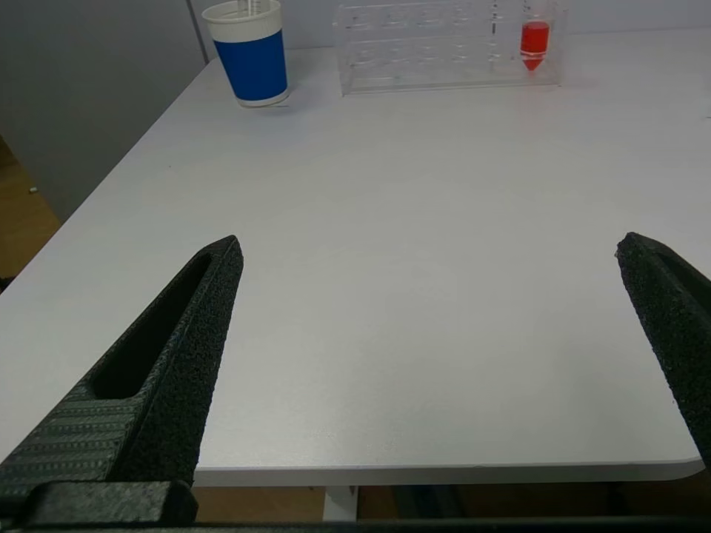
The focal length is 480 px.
**Question:** Not the pixel distance, the real one: how far is the spot at (36, 340) from the spot at (200, 104)? Report lengths in inches.
**Answer:** Roughly 13.7in

**Question:** Report the depth value at the spot at (576, 180). Report lengths in inches.
**Answer:** Roughly 14.7in

**Question:** Find the depth of the spot at (104, 409). Report lengths in inches.
**Answer:** Roughly 3.0in

